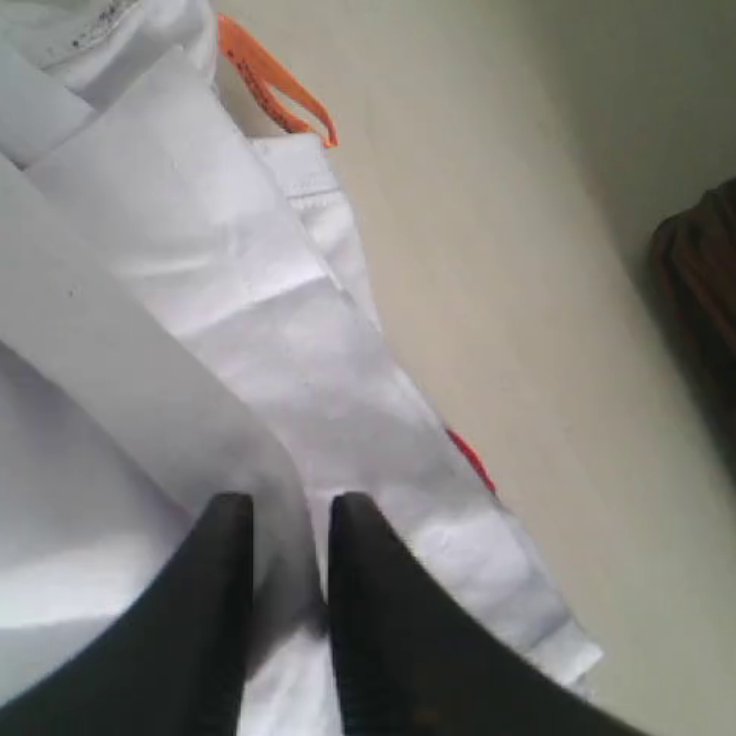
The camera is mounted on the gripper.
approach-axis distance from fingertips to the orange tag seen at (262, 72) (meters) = 0.168
